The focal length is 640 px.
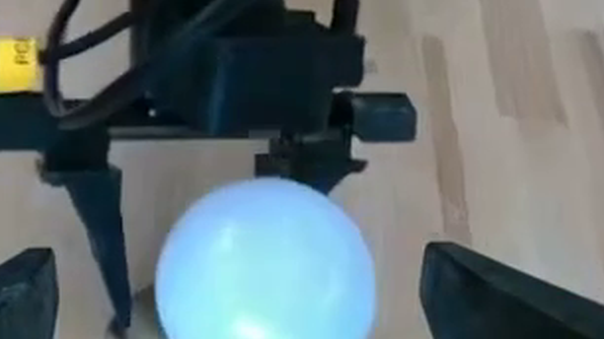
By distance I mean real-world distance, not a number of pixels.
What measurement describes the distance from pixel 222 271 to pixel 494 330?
72 mm

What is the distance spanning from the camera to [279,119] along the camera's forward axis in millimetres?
208

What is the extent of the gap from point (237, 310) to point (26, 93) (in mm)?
120

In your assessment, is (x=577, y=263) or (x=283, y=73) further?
(x=577, y=263)

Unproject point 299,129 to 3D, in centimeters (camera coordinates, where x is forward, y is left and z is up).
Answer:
(21.3, 0.2, 1.3)

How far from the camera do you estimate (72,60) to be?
1.187 feet

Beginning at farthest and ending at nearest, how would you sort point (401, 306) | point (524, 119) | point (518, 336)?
1. point (524, 119)
2. point (401, 306)
3. point (518, 336)

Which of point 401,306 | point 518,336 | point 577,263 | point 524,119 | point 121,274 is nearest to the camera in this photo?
point 518,336

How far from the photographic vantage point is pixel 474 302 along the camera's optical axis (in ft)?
0.317

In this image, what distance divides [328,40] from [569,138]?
0.261 meters

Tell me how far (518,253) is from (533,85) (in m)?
0.123

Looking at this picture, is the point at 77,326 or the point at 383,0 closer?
the point at 77,326

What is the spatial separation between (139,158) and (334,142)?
116 mm

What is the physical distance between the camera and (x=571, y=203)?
39.3 cm

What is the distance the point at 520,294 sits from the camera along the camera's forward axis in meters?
0.092

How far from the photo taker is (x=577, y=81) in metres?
0.445

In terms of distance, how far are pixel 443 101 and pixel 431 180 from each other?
5.9 centimetres

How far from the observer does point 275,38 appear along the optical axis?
0.198 metres

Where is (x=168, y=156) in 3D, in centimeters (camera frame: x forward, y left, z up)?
(34.5, 7.4, 0.7)

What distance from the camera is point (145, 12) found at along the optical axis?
0.235 m

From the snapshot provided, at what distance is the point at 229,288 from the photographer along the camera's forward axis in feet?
0.482

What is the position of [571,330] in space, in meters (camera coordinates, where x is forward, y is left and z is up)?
(0.081, -0.031, -0.019)

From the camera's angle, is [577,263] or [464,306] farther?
[577,263]
